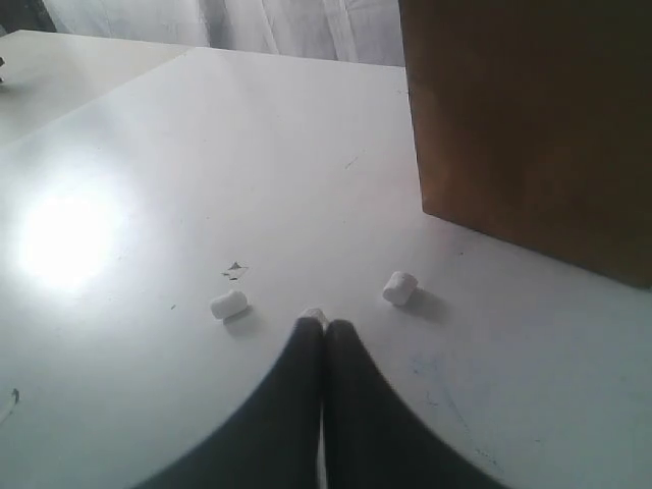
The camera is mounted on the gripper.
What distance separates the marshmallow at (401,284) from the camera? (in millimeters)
Approx. 442mm.

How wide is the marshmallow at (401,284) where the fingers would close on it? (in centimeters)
Approx. 2.2cm.

